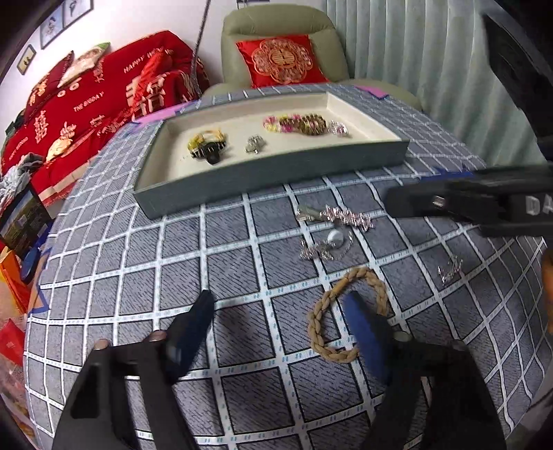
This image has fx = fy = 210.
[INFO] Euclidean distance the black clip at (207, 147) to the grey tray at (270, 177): 90 mm
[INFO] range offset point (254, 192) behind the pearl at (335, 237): 42 mm
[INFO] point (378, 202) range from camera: 179 mm
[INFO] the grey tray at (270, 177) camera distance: 182 mm
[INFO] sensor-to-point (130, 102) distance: 959 mm
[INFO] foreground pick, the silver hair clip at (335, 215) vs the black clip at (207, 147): The silver hair clip
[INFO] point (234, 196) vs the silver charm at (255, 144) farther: The silver charm at (255, 144)
